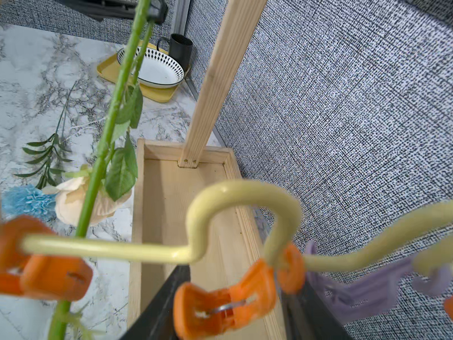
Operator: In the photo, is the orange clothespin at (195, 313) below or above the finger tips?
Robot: The orange clothespin at (195, 313) appears below the finger tips in the photo.
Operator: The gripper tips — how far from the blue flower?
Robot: The separation between the fingertips and the blue flower measures 0.360 metres.
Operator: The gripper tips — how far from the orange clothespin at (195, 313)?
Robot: The separation between the fingertips and the orange clothespin at (195, 313) measures 0.030 metres.
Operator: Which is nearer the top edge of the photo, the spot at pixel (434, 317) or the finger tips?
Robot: The finger tips are closer to the top edge than the spot at pixel (434, 317).
